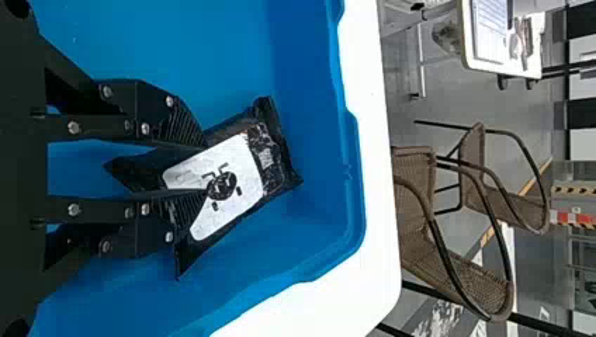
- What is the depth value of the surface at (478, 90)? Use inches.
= 122.1
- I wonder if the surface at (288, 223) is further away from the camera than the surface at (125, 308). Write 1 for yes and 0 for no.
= 1
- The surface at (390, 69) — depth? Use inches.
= 74.0
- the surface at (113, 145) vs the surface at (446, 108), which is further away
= surface at (446, 108)
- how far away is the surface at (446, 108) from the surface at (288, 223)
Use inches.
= 100.9
